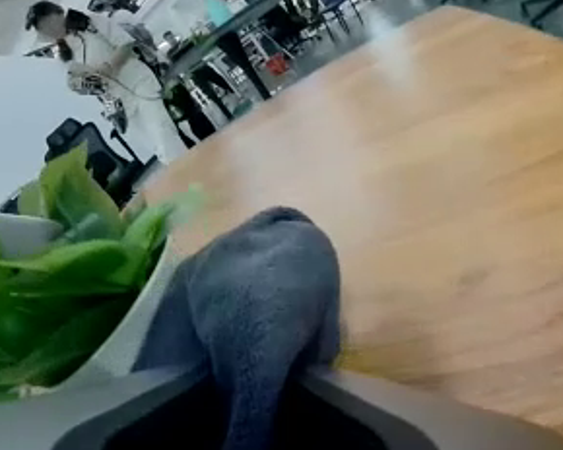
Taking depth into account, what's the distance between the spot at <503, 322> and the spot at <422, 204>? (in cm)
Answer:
10.3 centimeters
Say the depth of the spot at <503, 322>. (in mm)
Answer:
115 millimeters
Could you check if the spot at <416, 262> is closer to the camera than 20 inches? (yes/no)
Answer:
Yes
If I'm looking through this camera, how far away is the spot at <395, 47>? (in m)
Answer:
0.490 meters
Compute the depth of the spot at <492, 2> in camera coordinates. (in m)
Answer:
1.606 meters
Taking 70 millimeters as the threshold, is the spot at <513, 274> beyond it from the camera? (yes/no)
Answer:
Yes
